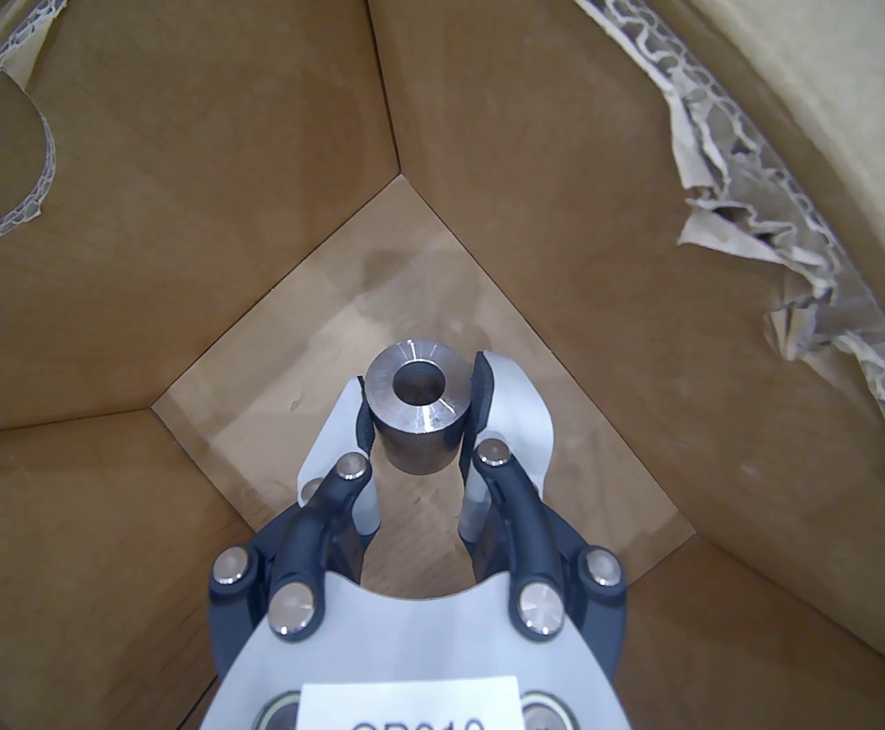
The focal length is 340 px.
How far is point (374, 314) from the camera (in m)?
0.20
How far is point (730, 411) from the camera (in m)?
0.09
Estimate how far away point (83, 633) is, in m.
0.11
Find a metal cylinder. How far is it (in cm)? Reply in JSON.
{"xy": [419, 381], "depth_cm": 11.9}
